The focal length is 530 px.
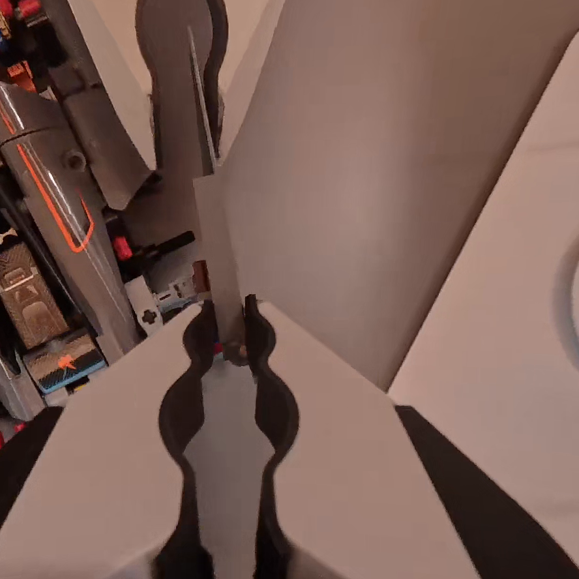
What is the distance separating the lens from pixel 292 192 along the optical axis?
23.6 cm

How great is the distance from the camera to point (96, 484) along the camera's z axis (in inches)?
2.86

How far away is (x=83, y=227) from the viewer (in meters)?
0.171

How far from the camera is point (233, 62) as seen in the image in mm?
156

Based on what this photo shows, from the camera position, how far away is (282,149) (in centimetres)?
24.0

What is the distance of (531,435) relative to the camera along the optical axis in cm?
21.8

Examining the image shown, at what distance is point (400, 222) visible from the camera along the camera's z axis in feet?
0.778

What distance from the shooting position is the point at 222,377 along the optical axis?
0.708ft
